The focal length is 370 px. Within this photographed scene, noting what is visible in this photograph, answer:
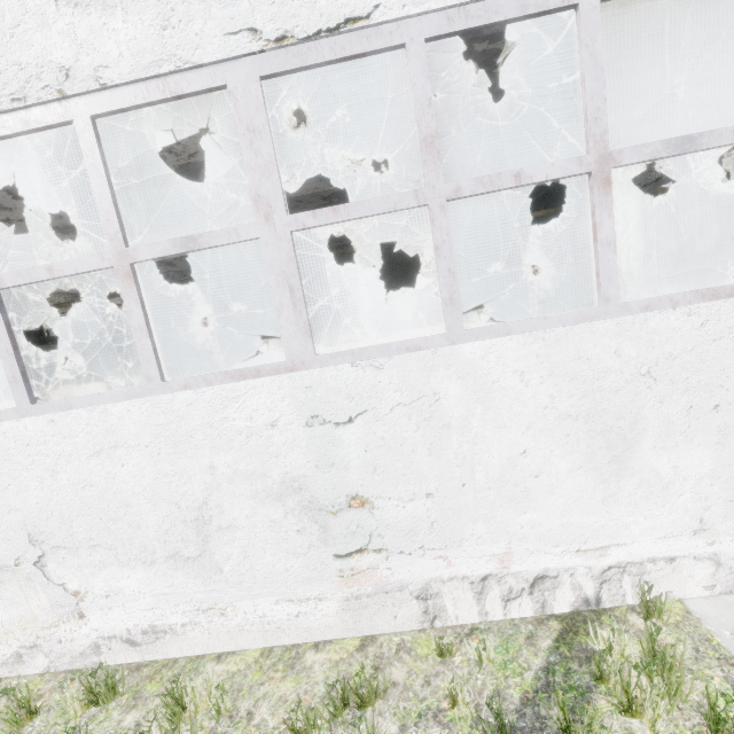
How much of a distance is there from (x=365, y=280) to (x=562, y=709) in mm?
19764

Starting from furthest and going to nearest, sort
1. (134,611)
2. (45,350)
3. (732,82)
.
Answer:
1. (45,350)
2. (732,82)
3. (134,611)

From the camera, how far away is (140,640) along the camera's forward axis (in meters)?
3.75

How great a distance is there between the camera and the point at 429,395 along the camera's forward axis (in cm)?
320

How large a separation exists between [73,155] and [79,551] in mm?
7427

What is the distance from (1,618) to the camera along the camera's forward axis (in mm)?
3781

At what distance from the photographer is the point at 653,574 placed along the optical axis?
11.1 ft

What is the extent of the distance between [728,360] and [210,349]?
10.0 m

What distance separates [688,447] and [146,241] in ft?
53.0

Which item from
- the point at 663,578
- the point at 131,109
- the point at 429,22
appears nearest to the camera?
the point at 429,22

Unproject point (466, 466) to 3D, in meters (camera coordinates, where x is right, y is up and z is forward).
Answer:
(0.89, -0.89, 3.29)

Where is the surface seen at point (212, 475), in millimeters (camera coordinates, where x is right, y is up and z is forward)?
(-1435, -1008, 3414)

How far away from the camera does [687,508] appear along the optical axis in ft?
10.7

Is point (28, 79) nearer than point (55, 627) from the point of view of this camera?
Yes

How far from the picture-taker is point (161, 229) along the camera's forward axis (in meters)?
12.6

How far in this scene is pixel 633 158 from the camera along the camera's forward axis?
2.86 metres

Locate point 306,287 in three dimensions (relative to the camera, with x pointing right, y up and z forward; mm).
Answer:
(-2728, 3611, 16625)

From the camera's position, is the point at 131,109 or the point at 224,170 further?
the point at 224,170

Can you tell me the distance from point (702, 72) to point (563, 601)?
1168 centimetres

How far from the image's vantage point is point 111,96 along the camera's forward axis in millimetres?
2947

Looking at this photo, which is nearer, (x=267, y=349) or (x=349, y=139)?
(x=349, y=139)

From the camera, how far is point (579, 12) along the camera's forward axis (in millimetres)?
2713

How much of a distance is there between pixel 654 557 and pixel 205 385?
4376 millimetres
